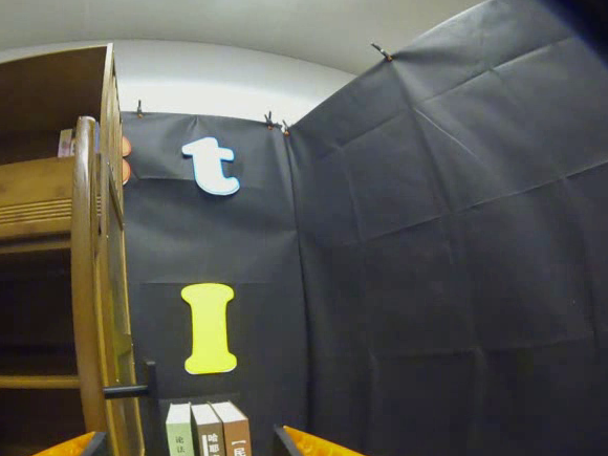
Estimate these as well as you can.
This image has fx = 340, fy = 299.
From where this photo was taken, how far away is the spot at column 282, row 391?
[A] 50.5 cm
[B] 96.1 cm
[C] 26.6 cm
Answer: B
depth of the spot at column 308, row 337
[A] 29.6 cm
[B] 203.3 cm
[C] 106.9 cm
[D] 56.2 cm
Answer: C
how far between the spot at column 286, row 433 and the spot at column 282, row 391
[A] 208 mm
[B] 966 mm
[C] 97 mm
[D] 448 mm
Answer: B
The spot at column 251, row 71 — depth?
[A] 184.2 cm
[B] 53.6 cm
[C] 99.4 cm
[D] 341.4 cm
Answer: A
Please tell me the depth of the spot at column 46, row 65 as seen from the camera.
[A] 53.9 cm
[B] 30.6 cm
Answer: A
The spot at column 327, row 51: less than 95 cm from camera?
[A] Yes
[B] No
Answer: B
